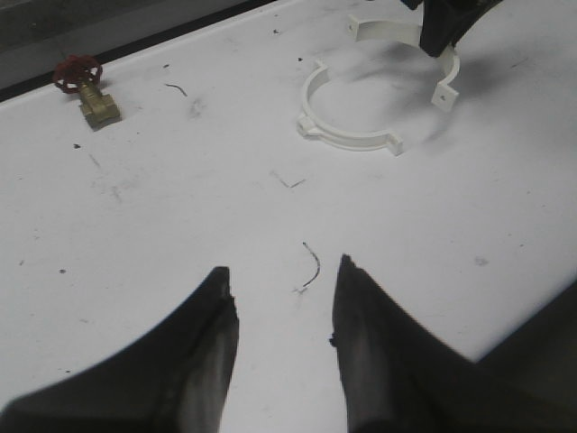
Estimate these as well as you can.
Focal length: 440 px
Q1. Give me the depth of the spot at pixel (439, 209).
(A) 27.7 centimetres
(B) 39.6 centimetres
A1. B

Q2. The spot at pixel (96, 145) is how far from the camera?
(A) 21.2 centimetres
(B) 45.2 centimetres
A2. B

Q3. ok so the spot at pixel (235, 16) and the spot at pixel (280, 101), which one is further away from the camera in this shot
(A) the spot at pixel (235, 16)
(B) the spot at pixel (280, 101)
A3. A

Q4. Does the spot at pixel (50, 123) fall at a range of less than 30 centimetres from the camera?
(A) Yes
(B) No
A4. B

Q5. distance camera the spot at pixel (79, 96)
(A) 49.5 centimetres
(B) 99.4 centimetres
(C) 24.6 centimetres
A5. A

Q6. If I'm looking through this camera, how far away is the spot at pixel (284, 33)?
(A) 89.3 centimetres
(B) 21.9 centimetres
(C) 35.0 centimetres
(D) 55.9 centimetres
A6. D

